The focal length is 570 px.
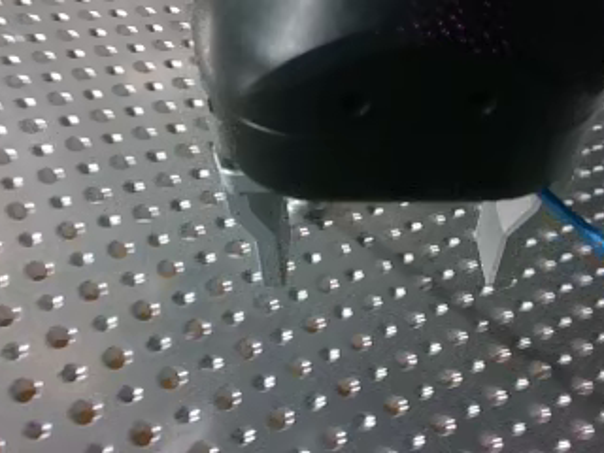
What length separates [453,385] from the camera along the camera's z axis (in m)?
0.225

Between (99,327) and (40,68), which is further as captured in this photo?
(40,68)

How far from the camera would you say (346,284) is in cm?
24.2

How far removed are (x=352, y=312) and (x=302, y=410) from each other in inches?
1.85

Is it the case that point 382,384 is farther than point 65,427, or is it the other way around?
point 382,384

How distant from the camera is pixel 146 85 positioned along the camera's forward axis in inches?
11.21

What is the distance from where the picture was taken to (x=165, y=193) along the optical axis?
24.8 centimetres

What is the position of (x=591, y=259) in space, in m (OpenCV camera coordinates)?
(0.149, 0.017, 0.286)

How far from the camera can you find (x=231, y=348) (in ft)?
0.699

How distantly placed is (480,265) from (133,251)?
0.509 ft

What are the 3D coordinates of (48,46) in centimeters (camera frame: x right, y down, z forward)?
(-11.9, -8.5, 28.4)

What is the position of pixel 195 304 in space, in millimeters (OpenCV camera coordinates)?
(-40, 30, 220)

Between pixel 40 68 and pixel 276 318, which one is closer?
pixel 276 318

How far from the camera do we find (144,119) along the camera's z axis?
27.0cm

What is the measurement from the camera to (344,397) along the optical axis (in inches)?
8.34

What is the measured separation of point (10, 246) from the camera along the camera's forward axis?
0.218 m

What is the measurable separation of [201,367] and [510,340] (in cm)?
13.3

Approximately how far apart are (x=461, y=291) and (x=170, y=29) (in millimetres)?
203

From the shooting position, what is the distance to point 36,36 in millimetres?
286

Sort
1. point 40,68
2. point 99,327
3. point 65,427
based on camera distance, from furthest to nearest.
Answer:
point 40,68
point 99,327
point 65,427

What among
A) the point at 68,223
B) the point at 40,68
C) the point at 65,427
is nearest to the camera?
the point at 65,427

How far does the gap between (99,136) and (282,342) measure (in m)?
0.122

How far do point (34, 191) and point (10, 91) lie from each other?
0.057 metres
